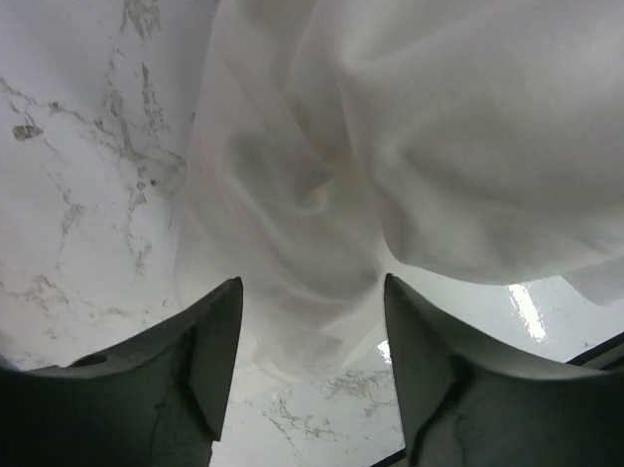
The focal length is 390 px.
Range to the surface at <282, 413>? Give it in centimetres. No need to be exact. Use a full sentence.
Along the camera's viewing axis, the surface at <282, 413> is 24 centimetres out.

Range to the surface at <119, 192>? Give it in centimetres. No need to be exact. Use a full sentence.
Along the camera's viewing axis, the surface at <119, 192> is 17 centimetres out.

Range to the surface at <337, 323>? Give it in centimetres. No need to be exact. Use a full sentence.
Along the camera's viewing axis, the surface at <337, 323> is 18 centimetres out.

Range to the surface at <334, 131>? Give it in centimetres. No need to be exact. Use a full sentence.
Along the camera's viewing axis, the surface at <334, 131> is 14 centimetres out.

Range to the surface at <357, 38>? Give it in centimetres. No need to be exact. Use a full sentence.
Along the camera's viewing axis, the surface at <357, 38> is 11 centimetres out.

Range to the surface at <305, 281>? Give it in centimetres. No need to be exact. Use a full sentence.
Along the camera's viewing axis, the surface at <305, 281> is 17 centimetres out.

